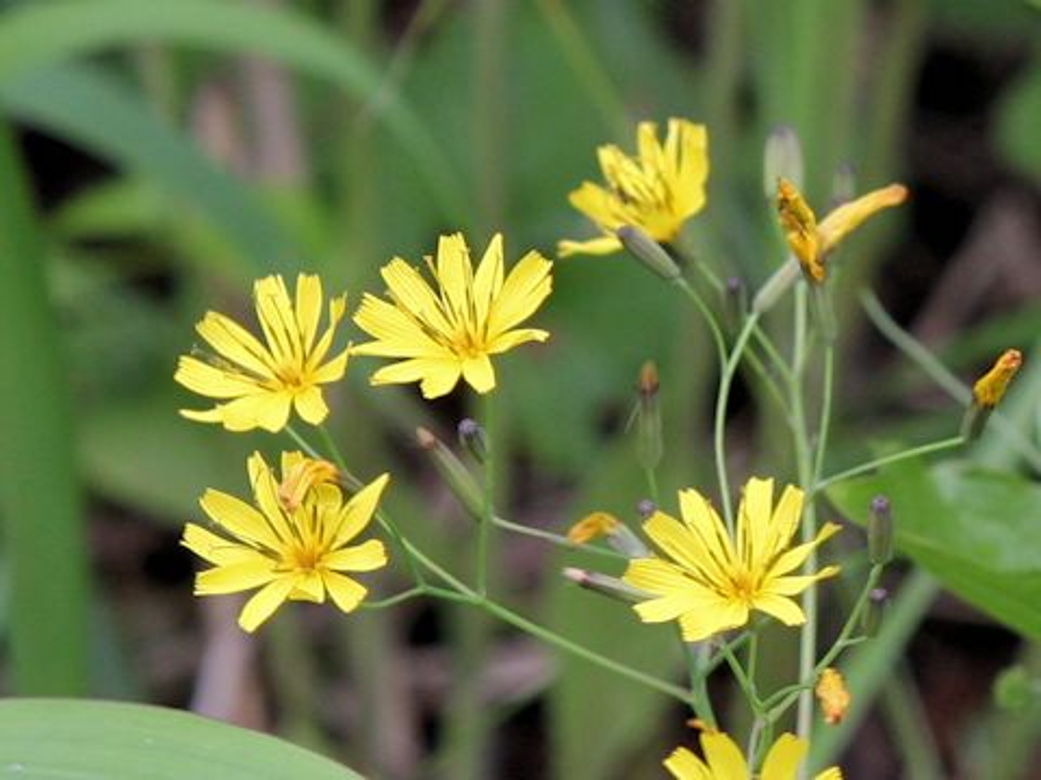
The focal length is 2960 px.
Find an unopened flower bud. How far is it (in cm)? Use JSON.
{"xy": [649, 419], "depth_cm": 29.1}
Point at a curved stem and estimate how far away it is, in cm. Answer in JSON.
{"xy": [723, 417], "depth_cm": 30.2}
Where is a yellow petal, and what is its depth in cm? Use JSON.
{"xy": [213, 380], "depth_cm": 28.3}
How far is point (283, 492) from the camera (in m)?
0.270
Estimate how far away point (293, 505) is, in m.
0.268
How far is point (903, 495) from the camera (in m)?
0.312
